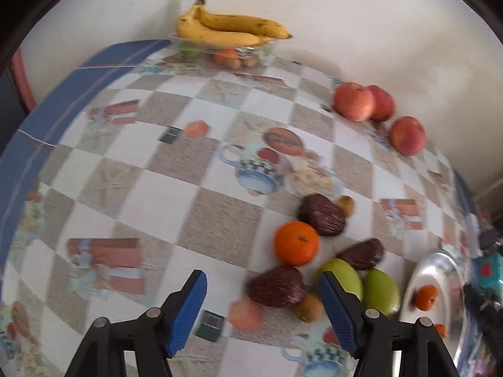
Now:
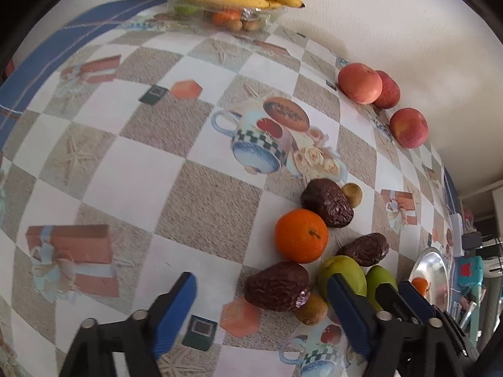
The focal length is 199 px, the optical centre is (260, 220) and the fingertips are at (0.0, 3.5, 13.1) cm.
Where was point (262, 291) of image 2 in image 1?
[259, 288]
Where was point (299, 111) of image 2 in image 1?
[294, 138]
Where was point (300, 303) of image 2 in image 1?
[294, 299]
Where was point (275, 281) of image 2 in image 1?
[271, 279]
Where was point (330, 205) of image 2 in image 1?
[318, 215]
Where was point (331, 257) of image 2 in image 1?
[326, 262]
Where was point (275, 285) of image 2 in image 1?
[271, 283]
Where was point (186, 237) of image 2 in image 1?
[201, 247]
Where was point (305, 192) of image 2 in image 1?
[300, 207]
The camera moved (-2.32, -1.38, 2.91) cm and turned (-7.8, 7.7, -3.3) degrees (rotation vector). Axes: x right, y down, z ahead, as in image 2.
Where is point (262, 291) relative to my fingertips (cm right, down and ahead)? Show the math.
Same point in image 1: (259, 288)
Lens distortion: small
Corrected for the turn = (259, 288) rotated by (7.8, -7.7, 3.3) degrees = (230, 259)
Disparity in x = 230 - 262 = -32 px
Pixels from centre = 230 - 260 = -30 px
Depth = (focal length · move right - pixels from centre · move ahead) / disparity = (199 · (-2.32) - (-30) · 2.91) / (-32) = (-461.68 - (-87.3)) / (-32) = -374.38 / (-32) = 11.7 cm
Right of the camera ≈ 0.1 cm
Down from the camera ≈ 4.4 cm
From the fingertips = (right, down, depth) - fingertips = (0.1, 4.4, 11.7) - (0.0, 3.5, 13.1) = (0.1, 0.9, -1.4) cm
Between the fingers? yes
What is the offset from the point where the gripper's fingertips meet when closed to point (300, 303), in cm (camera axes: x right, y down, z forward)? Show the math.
Same point in image 1: (294, 299)
Lens distortion: small
Corrected for the turn = (294, 299) rotated by (7.8, -7.7, 3.3) degrees = (262, 269)
Disparity in x = 262 - 300 = -38 px
Pixels from centre = 262 - 260 = 2 px
Depth = (focal length · move right - pixels from centre · move ahead) / disparity = (199 · (-2.32) - 2 · 2.91) / (-38) = (-461.68 - 5.82) / (-38) = -467.5 / (-38) = 12.3 cm
Right of the camera ≈ 2.6 cm
Down from the camera ≈ 5.6 cm
From the fingertips = (right, down, depth) - fingertips = (2.6, 5.6, 12.3) - (0.0, 3.5, 13.1) = (2.6, 2.1, -0.8) cm
Between the fingers? no
